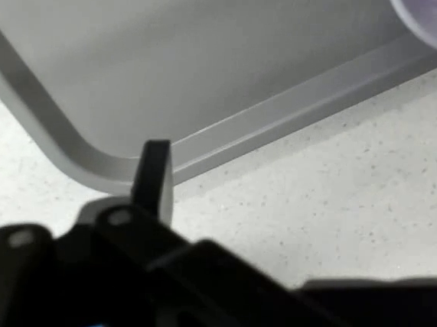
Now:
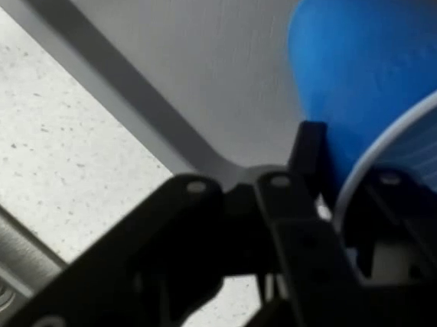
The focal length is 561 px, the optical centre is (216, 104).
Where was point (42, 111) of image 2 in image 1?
out of view
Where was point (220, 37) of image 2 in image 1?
[93, 38]
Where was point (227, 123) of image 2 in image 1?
[92, 112]
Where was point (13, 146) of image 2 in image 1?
out of view
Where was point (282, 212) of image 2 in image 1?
on the gripper
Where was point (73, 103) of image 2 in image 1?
out of view
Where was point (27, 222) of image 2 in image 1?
out of view
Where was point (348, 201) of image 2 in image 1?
on the gripper
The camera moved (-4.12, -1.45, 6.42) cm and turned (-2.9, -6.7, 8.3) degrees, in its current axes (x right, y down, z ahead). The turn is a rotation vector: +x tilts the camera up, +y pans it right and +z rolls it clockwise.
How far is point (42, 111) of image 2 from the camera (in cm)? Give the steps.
Match in image 1: out of view, so can't triangulate
Depth ≈ 29.5 cm
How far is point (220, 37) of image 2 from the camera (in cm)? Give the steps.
Match in image 1: (93, 38)
Lens distortion: small
Without the rotation = (93, 38) rotated by (2.9, 6.7, -8.3) degrees = (149, 24)
Parallax in x = 149 - 220 = -71 px
Pixels from centre = 149 - 216 = -67 px
Depth = (focal length * move right - pixels from centre * move ahead) / parallax = (561 * (-4.12) - (-67) * 6.42) / (-71) = (-2311.32 - (-430.14)) / (-71) = -1881.18 / (-71) = 26.5 cm
